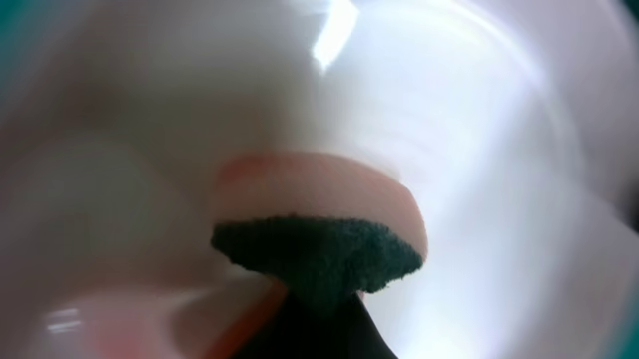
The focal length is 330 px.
<question>Quick one: depth of pixel x=166, y=177? Reply in plain English.</question>
<answer>The camera is 9.1 cm from pixel x=166, y=177.</answer>
<question>pixel x=394, y=27 vs pixel x=496, y=315, which is further away
Reply in plain English.</question>
<answer>Pixel x=496, y=315 is the farther one.</answer>
<question>Length of the straight line joining pixel x=412, y=25 and pixel x=453, y=117? Reply in plain English.</question>
<answer>The distance is about 2.9 cm.</answer>
<question>Say the depth of pixel x=453, y=117. Reply in plain English.</question>
<answer>I'd say 9.7 cm.</answer>
<question>Where along the depth axis is pixel x=21, y=100, counting from the camera? Reply in plain English.</question>
<answer>Estimated at 7.7 cm.</answer>
